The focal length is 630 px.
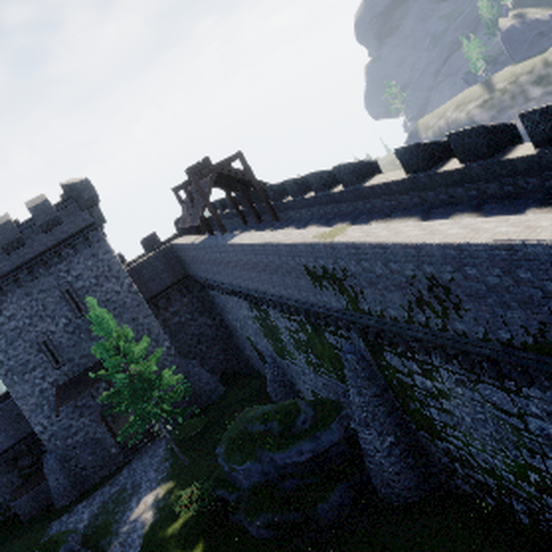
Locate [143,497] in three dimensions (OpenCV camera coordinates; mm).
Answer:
(-7199, 11768, 35009)

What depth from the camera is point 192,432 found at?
129ft

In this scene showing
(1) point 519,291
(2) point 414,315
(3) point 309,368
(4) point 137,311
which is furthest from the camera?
(4) point 137,311

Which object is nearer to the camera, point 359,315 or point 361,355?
point 359,315

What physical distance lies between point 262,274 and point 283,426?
20.8 feet

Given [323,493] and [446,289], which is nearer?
[446,289]

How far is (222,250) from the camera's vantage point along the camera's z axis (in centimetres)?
3077

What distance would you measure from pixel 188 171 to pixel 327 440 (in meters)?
18.3

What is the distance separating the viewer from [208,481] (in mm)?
29667

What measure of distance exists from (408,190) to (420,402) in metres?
6.84

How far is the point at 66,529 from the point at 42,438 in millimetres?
6293

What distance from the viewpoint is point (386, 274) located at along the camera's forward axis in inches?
628

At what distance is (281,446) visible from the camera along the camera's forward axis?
26.1m

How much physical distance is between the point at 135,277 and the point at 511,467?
31481 millimetres

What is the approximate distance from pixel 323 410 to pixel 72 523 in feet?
60.4

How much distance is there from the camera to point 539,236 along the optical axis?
1040 cm

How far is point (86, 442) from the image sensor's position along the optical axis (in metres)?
41.3

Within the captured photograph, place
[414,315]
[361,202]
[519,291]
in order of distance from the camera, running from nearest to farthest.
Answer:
[519,291], [414,315], [361,202]

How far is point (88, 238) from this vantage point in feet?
132

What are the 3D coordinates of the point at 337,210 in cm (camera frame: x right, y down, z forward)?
(256, -285, 2675)

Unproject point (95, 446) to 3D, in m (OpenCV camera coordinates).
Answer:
(-11.63, 10.75, 41.41)

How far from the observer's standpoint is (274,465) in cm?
2670

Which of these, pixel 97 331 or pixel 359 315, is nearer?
pixel 359 315
